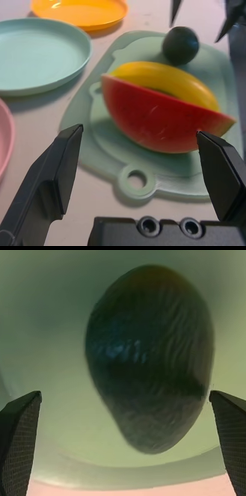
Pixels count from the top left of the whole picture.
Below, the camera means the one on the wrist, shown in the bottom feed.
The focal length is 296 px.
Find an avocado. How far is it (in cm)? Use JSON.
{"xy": [151, 358], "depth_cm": 11.7}
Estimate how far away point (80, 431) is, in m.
0.179
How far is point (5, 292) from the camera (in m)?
0.152
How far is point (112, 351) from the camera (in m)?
0.121
